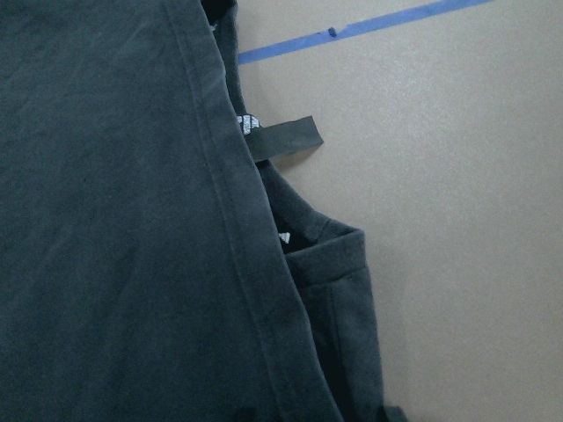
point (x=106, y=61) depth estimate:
25.6 centimeters.
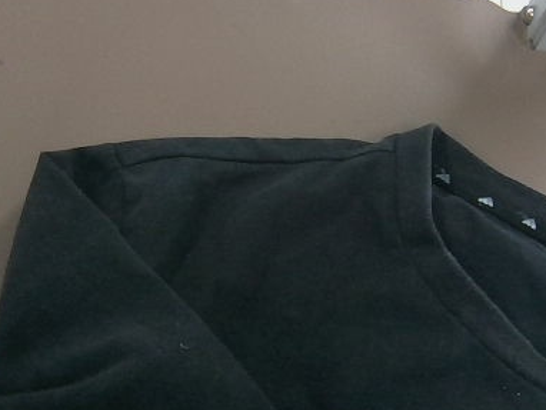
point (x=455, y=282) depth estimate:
26.1 centimeters.
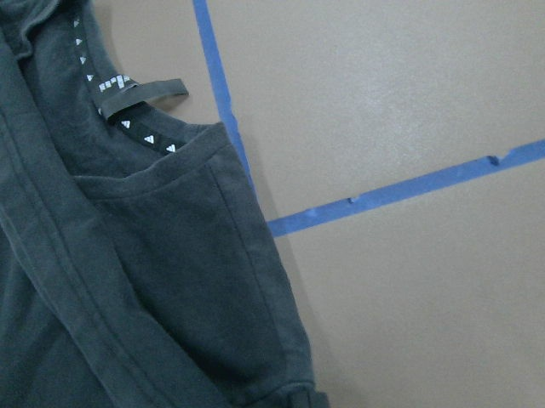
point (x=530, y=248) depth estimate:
18.3 centimeters.
